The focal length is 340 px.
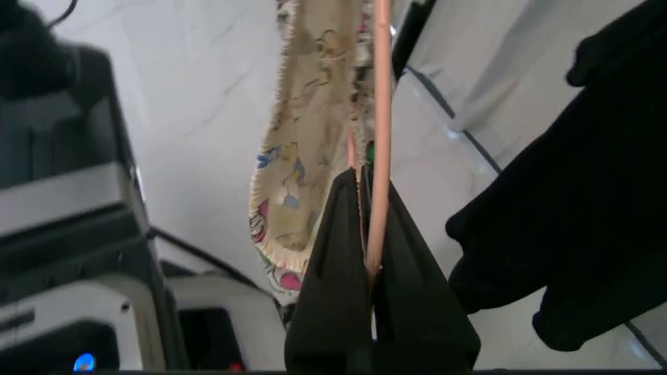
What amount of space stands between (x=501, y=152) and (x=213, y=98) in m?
1.29

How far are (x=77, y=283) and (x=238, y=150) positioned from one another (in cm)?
102.9

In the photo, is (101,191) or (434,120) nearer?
(101,191)

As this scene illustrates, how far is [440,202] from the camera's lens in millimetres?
1380

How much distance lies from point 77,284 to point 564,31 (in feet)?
4.99

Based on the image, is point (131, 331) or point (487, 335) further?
point (487, 335)

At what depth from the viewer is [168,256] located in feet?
3.35

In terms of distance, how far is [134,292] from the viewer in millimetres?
310

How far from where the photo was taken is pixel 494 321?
113.0 cm

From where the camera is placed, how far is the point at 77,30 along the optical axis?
1429mm

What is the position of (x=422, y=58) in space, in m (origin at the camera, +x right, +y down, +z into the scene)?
(0.496, -0.695, 1.802)

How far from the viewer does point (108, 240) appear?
0.33m

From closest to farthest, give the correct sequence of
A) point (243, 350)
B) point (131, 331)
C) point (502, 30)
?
1. point (131, 331)
2. point (243, 350)
3. point (502, 30)

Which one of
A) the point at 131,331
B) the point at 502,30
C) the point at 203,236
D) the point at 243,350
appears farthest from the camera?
the point at 502,30

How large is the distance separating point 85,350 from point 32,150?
217 millimetres

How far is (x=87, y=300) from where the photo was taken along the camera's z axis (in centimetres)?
29.6

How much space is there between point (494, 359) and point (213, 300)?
35.03 inches

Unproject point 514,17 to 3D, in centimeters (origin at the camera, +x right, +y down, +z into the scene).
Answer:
(70.8, -65.8, 127.7)

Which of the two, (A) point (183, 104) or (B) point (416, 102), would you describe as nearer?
(A) point (183, 104)

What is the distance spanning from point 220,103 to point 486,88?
115.5 centimetres

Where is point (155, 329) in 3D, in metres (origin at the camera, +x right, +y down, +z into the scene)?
(-0.155, 0.126, 0.296)

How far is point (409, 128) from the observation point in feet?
5.27

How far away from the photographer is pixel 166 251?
1.03 m
